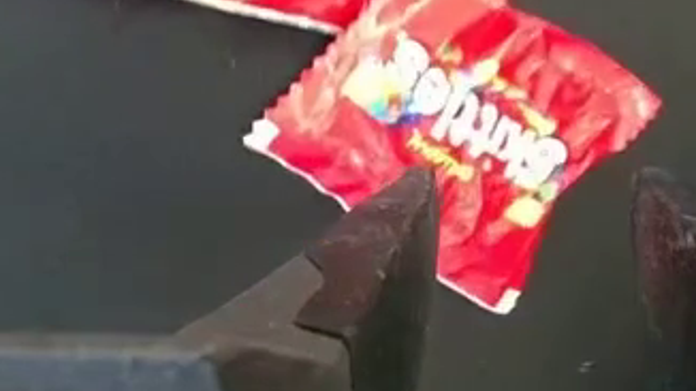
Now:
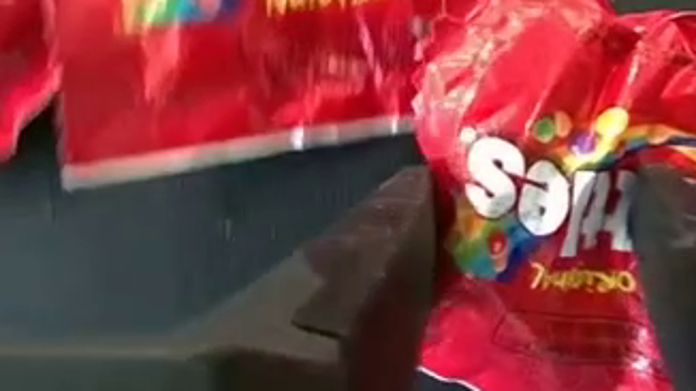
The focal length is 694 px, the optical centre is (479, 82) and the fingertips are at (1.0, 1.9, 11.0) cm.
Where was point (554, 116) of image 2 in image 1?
[455, 47]
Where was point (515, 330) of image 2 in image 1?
[387, 165]
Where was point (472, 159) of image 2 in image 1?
[398, 49]
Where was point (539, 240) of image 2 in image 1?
[420, 116]
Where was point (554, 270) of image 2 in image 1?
[425, 140]
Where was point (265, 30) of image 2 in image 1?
out of view
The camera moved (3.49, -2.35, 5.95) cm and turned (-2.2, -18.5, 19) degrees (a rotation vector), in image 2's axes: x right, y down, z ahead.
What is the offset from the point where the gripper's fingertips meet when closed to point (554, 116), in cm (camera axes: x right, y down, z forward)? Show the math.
Same point in image 1: (455, 47)
Lens distortion: small
Without the rotation = (455, 47) rotated by (2.2, 18.5, -19) degrees = (665, -9)
Parallax in y = -9 - 116 = -125 px
Pixels from centre = -9 - 82 = -91 px
Depth = (focal length * move down - pixels from centre * move ahead) / parallax = (694 * (-2.35) - (-91) * 5.95) / (-125) = (-1630.9 - (-541.45)) / (-125) = -1089.45 / (-125) = 8.7 cm
Right of the camera = (x - centre x) * depth / focal length = (554 - 479) * 8.7 / 694 = 0.9 cm
Down from the camera = (y - centre y) * depth / focal length = (116 - 82) * 8.7 / 694 = 0.4 cm
Offset = (right, down, depth) - fingertips = (0.9, 0.4, 8.7) - (1.0, 1.9, 11.0) = (-0.1, -1.5, -2.3) cm
Would closing now pinch that exact spot? no
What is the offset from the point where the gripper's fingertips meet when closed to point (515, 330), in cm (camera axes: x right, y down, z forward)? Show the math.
Same point in image 1: (387, 165)
Lens distortion: small
Without the rotation = (387, 165) rotated by (2.2, 18.5, -19) degrees = (637, 128)
Parallax in y = 128 - 330 = -202 px
Pixels from centre = 128 - 82 = 46 px
Depth = (focal length * move down - pixels from centre * move ahead) / parallax = (694 * (-2.35) - 46 * 5.95) / (-202) = (-1630.9 - 273.7) / (-202) = -1904.6 / (-202) = 9.4 cm
Right of the camera = (x - centre x) * depth / focal length = (515 - 479) * 9.4 / 694 = 0.5 cm
Down from the camera = (y - centre y) * depth / focal length = (330 - 82) * 9.4 / 694 = 3.4 cm
Offset = (right, down, depth) - fingertips = (0.5, 3.4, 9.4) - (1.0, 1.9, 11.0) = (-0.5, 1.5, -1.6) cm
Would closing now pinch that exact spot? yes
